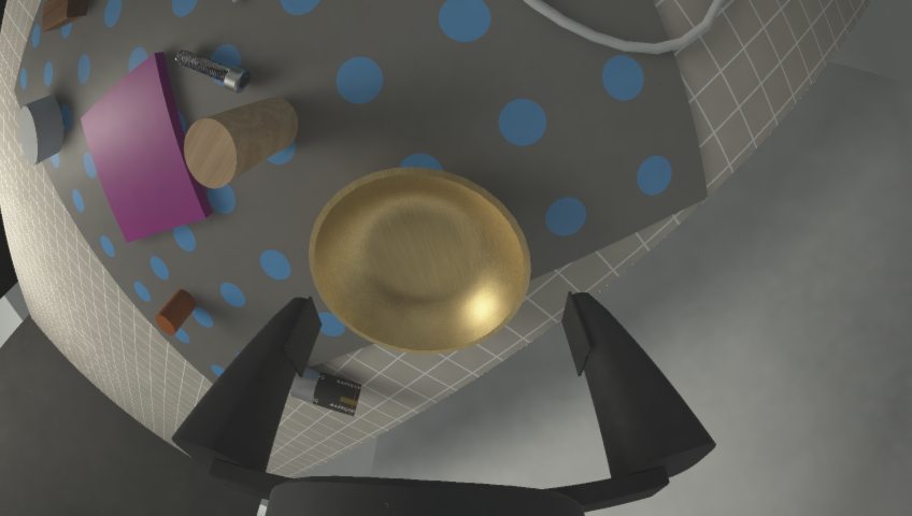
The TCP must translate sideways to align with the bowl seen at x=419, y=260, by 1.2 centimeters left.
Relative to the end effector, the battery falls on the left.
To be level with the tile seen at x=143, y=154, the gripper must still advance 5.0 centimeters.
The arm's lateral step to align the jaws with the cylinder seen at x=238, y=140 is 6.9 centimeters left.
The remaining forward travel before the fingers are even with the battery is 2.9 centimeters.
